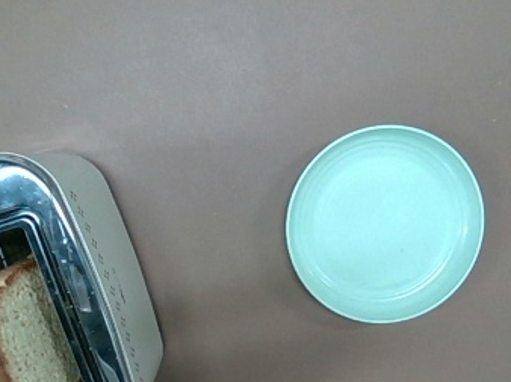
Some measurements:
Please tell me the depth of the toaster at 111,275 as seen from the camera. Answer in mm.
472 mm
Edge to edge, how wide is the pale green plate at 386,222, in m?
0.200 m
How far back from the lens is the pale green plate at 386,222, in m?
0.598 m
